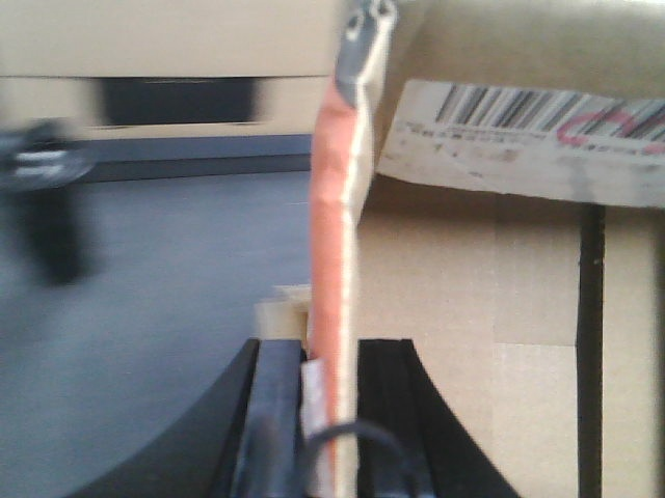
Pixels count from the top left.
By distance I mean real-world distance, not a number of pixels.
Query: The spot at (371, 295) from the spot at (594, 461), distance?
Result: 5.2 inches
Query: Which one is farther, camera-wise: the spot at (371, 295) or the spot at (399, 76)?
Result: the spot at (371, 295)
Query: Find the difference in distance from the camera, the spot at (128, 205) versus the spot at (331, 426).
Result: 28.0 inches
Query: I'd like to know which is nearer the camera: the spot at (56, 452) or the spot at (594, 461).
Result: the spot at (594, 461)
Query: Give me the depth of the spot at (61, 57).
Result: 30.1 inches
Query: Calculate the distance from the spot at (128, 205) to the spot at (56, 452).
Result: 15.5 inches
